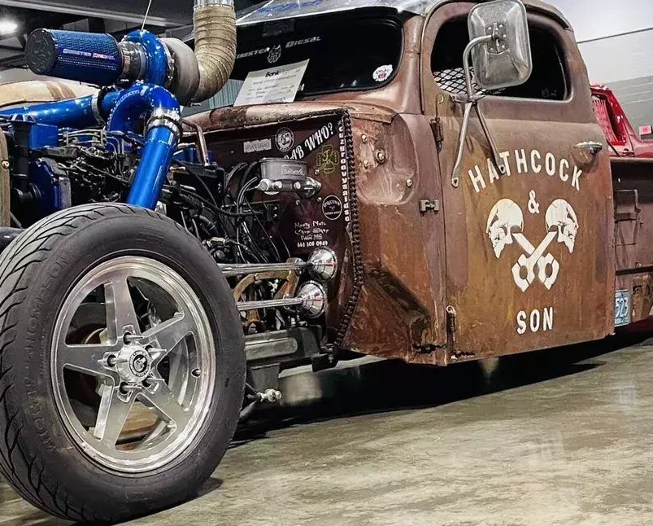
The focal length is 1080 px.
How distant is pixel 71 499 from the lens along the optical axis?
9.33 feet

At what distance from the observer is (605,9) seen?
1877cm

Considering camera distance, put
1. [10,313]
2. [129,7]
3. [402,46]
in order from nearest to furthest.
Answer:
1. [10,313]
2. [402,46]
3. [129,7]

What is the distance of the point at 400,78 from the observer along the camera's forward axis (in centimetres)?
439

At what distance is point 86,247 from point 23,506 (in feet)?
2.88

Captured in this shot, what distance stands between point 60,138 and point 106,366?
1268 mm

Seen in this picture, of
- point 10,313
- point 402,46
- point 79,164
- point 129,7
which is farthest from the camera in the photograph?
point 129,7

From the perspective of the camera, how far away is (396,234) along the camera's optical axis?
420 cm

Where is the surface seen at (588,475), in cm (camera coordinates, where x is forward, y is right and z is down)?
(310, 75, 61)

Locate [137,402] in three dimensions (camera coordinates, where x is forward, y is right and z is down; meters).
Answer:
(3.38, -0.59, 0.43)

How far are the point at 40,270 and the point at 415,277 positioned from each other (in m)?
1.76

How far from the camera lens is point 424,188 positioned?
14.1 feet

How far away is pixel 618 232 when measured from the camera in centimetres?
560

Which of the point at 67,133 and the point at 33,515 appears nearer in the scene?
the point at 33,515

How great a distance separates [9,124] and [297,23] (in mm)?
1673

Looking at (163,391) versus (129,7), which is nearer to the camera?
(163,391)

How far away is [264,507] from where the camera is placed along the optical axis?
3.02 m

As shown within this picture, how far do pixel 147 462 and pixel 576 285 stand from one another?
102 inches

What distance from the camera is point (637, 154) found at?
11.0 m

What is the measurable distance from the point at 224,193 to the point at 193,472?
4.77 ft

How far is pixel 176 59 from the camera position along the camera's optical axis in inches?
166

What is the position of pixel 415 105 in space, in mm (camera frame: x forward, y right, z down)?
(4359, 359, -637)

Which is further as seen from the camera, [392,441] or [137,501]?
[392,441]
